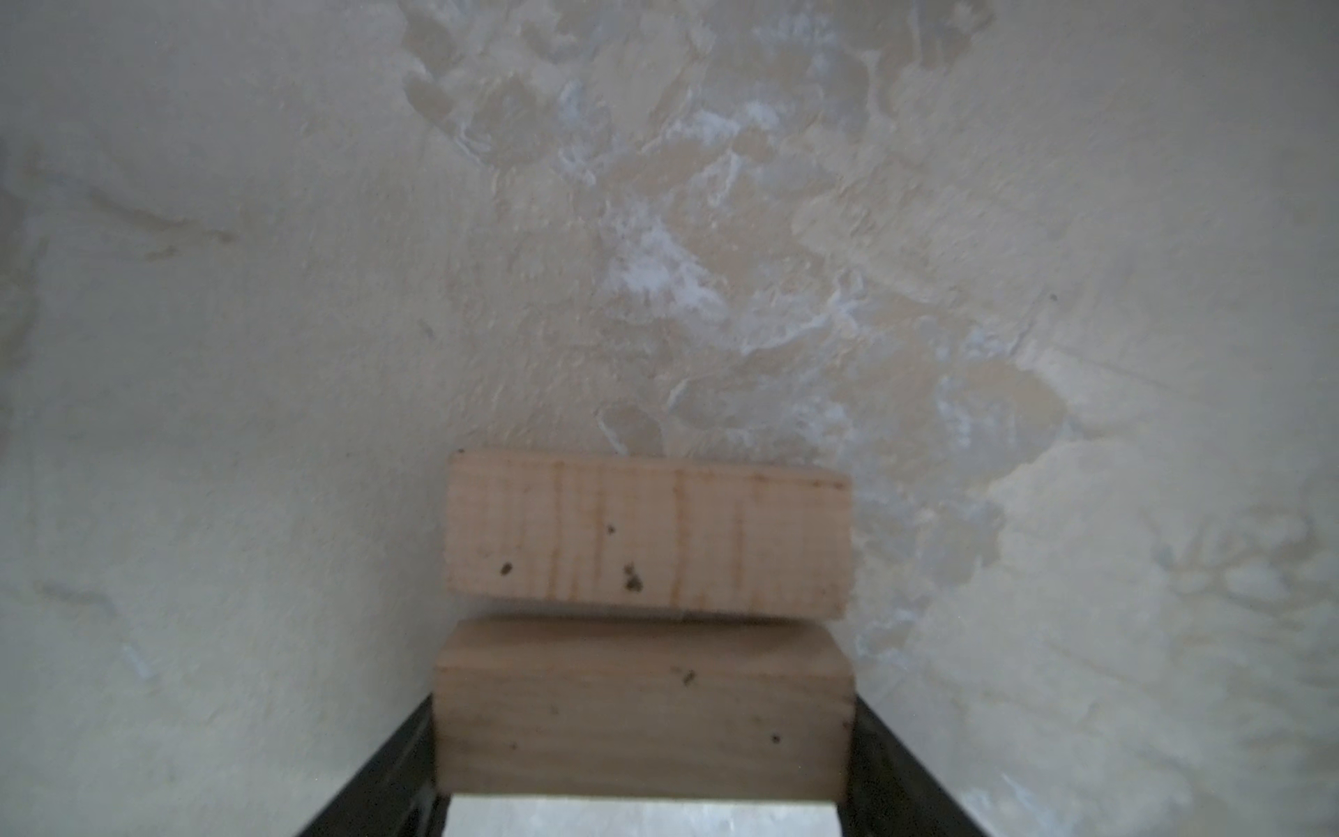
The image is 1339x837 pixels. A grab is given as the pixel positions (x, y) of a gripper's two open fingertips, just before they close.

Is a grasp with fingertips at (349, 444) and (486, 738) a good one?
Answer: No

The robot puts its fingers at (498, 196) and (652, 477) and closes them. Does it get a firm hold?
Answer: No

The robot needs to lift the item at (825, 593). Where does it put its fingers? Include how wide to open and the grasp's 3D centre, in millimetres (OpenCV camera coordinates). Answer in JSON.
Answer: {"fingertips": [[642, 644], [657, 395]], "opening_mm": 48, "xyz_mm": [1, 22, 97]}

